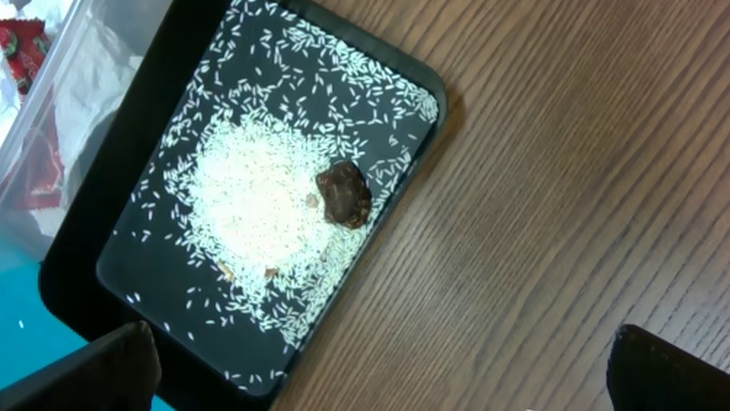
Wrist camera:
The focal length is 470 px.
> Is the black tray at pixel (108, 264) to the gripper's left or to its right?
Left, as far as I can tell.
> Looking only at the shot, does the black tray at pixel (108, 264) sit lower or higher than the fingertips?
The black tray at pixel (108, 264) is higher in the shot.
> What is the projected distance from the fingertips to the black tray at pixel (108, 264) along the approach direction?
22.5 cm or so.
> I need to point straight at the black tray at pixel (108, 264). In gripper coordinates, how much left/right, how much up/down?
You'd move 20.9 cm to the left and 13.9 cm down.
